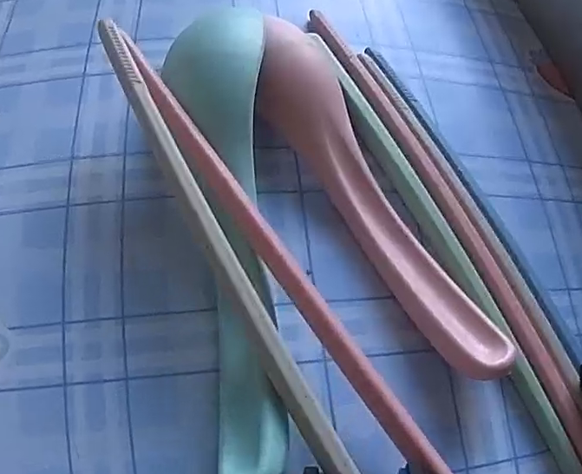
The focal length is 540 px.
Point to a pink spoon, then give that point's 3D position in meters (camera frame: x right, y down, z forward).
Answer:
(357,180), at (0.019, -0.017, 0.153)

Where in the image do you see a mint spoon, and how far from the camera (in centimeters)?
(235, 118), 14.1 centimeters

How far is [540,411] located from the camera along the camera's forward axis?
0.446 ft

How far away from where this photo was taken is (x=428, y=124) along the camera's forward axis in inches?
6.75

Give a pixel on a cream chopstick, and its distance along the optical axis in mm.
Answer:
[262, 319], 118 mm

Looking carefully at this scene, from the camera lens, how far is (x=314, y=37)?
180 millimetres

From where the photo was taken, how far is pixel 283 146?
6.48 inches

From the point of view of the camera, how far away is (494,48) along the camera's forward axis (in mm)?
210

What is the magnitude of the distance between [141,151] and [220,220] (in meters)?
0.043

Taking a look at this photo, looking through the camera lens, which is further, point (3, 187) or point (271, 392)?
point (3, 187)

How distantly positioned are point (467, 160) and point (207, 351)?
0.355ft

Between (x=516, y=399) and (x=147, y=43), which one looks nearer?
(x=516, y=399)

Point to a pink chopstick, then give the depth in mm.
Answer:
[288, 284], 124 mm

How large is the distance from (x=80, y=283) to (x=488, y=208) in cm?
12.5

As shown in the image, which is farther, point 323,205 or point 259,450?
point 323,205

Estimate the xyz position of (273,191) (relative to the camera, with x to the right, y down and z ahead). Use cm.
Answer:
(-0.5, -1.3, 15.7)

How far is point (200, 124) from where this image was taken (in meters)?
0.141

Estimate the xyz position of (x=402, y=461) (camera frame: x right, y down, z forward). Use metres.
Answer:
(0.029, 0.057, 0.127)

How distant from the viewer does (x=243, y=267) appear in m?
0.130

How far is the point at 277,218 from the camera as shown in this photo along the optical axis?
153 mm

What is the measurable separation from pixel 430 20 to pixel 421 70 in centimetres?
3.5
